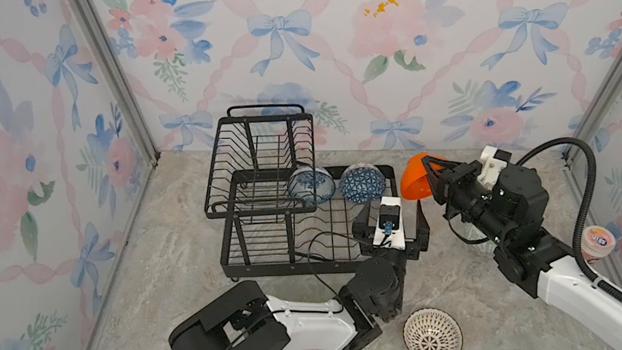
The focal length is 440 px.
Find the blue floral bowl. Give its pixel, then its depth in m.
(310, 186), 1.115 m
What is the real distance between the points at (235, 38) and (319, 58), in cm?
19.8
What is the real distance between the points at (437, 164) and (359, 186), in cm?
38.1
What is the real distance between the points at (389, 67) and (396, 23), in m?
0.116
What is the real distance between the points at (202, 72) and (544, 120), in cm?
89.2
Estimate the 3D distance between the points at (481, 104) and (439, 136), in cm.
14.0
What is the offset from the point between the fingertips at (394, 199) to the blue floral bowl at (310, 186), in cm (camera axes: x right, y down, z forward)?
-17.1, -3.5, 32.4
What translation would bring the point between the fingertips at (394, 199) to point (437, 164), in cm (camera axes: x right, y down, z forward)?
7.0, -6.1, -3.2
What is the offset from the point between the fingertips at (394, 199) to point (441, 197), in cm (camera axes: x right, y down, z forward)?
6.8, -0.4, -7.6
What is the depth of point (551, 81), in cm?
108.1
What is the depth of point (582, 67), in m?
1.053
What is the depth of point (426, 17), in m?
0.957
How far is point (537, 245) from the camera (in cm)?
61.4
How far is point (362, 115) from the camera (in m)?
1.164
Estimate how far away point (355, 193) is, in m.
1.120
